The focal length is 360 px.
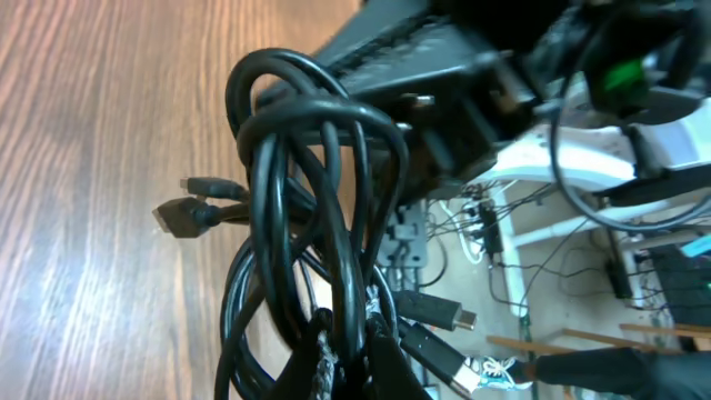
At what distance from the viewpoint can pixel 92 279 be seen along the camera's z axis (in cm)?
30.5

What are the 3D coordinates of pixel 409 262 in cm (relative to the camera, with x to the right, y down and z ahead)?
(6.0, 7.1, 41.3)

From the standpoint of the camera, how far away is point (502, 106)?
0.141m

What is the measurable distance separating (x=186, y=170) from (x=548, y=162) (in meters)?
0.361

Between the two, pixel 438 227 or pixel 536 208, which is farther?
pixel 536 208

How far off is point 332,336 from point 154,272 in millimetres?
306

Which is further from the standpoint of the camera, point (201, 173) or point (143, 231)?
point (201, 173)

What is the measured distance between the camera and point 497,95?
0.458 feet

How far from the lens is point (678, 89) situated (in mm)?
197

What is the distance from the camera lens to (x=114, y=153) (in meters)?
0.342

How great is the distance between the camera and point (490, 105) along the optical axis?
0.145 metres

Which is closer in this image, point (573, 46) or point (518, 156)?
point (573, 46)

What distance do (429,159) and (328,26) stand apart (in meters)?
0.419

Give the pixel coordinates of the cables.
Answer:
(301, 200)

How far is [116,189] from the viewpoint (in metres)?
0.333

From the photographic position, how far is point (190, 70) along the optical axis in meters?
0.401

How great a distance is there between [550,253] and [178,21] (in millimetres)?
1883

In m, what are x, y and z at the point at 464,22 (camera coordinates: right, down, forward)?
(0.040, -0.065, 0.132)
